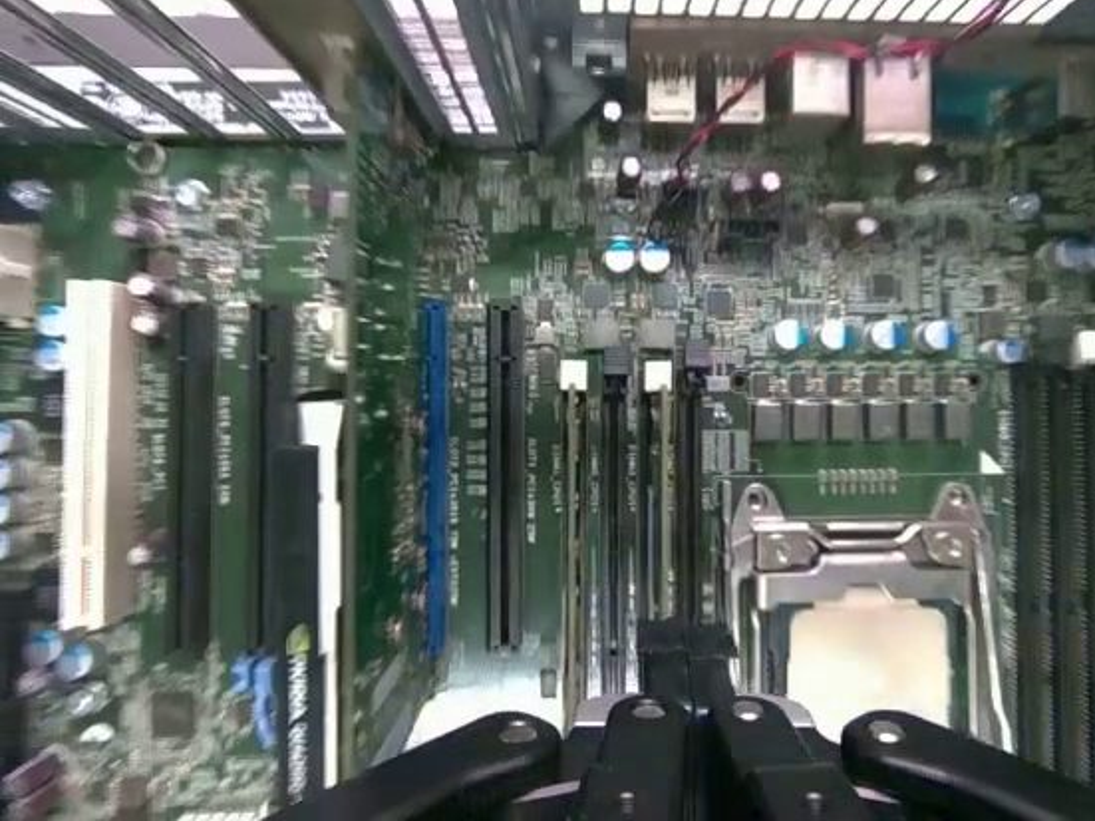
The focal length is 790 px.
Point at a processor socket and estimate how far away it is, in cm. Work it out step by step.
Position in the image: (861, 633)
Endpoints: (730, 617), (994, 615)
Span in pixels = √((994 − 730)² + (617 − 615)²) = 264 px
Real span ≈ 7.3 cm
Distance from the camera = focal length × real span / span in pixels = 790 × 7.3 / 264 = 21.8 cm
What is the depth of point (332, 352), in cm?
14.9
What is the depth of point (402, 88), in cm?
16.9
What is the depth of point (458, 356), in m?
0.212
